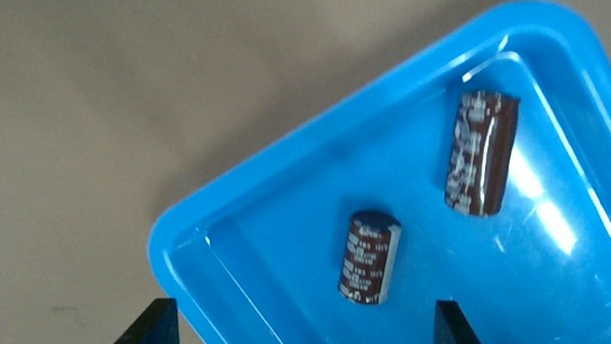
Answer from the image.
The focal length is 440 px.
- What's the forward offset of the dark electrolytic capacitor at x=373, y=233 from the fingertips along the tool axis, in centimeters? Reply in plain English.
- The dark electrolytic capacitor at x=373, y=233 lies ahead of the gripper tips, along the gripper axis, by 7.0 cm.
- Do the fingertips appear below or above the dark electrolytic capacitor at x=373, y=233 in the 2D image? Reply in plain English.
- The fingertips appear below the dark electrolytic capacitor at x=373, y=233 in the 2D image.
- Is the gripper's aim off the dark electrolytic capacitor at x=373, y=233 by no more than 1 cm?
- no
